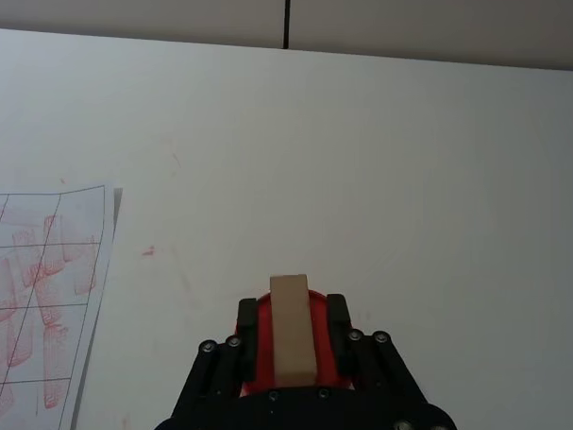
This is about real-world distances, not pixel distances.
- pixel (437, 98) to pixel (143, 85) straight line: 25 cm
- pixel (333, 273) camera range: 24 cm
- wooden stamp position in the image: (292, 328)
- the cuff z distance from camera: can't see any cuff
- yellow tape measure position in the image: not in view
